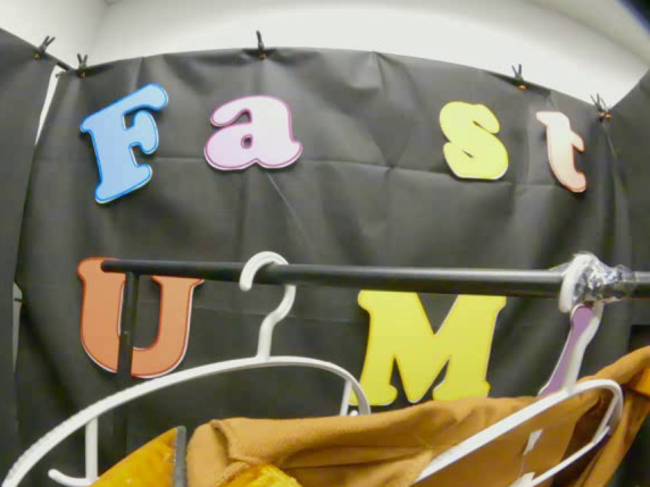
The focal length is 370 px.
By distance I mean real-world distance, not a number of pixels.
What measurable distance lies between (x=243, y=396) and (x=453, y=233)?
57.7 cm

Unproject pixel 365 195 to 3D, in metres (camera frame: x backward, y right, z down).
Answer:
(-0.769, 0.089, -0.113)

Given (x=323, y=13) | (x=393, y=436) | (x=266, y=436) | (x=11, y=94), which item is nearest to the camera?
(x=266, y=436)

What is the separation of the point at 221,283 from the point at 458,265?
49.8 cm

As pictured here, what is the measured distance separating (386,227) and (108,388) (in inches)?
29.07

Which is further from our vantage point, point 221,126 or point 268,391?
point 221,126

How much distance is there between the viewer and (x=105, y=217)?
73.3cm

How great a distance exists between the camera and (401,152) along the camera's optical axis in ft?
2.60

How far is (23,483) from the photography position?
483 mm

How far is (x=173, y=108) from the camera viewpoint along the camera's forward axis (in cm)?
79.3

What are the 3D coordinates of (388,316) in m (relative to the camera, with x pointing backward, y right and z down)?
(-0.708, 0.130, 0.156)

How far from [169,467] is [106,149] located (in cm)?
88.2

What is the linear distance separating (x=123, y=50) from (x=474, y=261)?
5.748 ft

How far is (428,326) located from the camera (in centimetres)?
70.8

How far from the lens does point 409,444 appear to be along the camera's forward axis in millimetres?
145

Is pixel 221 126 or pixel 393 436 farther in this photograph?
pixel 221 126

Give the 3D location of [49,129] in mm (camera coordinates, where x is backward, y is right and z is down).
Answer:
(-727, -691, -372)

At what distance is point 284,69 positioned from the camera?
33.28 inches

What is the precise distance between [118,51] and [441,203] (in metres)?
1.63

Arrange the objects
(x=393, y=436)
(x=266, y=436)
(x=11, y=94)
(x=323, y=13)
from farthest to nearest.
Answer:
(x=323, y=13), (x=11, y=94), (x=393, y=436), (x=266, y=436)

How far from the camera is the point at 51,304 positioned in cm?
66.3

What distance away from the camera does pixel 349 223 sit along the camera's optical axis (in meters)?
0.76
